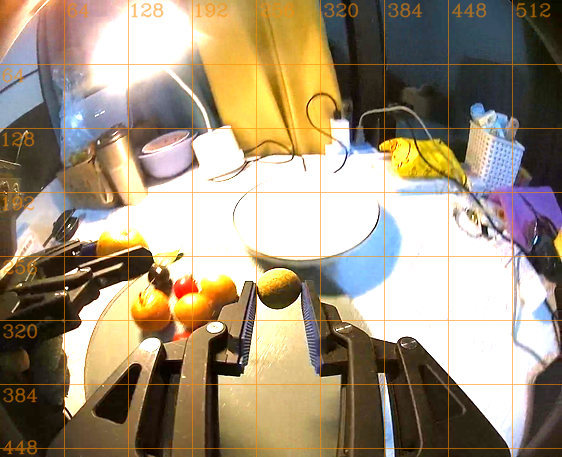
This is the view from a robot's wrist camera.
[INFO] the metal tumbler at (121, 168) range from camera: 32.4 cm.
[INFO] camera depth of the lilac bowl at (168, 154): 38.8 cm.
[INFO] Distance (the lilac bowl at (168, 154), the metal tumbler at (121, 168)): 10.6 cm.
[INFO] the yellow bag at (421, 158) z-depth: 25.7 cm.
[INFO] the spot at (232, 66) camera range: 31.2 cm.
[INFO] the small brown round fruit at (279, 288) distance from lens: 11.3 cm.
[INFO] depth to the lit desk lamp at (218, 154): 42.4 cm.
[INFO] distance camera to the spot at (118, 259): 10.5 cm.
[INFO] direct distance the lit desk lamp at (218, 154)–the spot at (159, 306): 34.1 cm.
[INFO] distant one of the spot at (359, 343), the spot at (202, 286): The spot at (202, 286).
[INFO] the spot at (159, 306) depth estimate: 17.2 cm.
